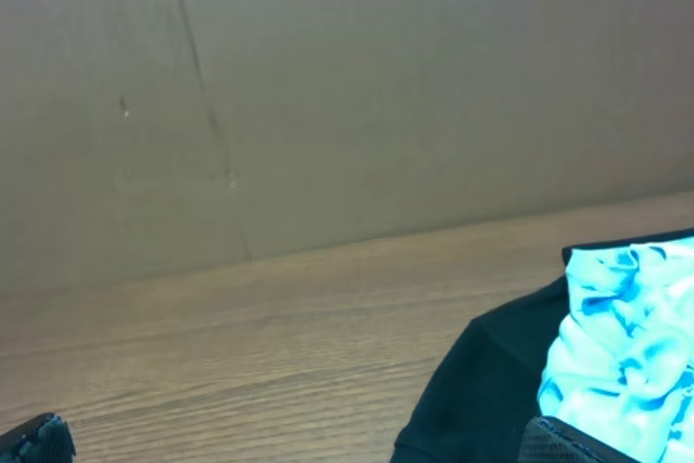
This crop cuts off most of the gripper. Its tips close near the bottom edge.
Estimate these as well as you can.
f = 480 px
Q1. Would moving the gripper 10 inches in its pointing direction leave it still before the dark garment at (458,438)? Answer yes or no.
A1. no

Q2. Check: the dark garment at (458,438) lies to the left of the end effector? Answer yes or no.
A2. no

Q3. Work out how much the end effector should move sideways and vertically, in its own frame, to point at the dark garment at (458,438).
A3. right: 4.0 inches; down: 6.0 inches

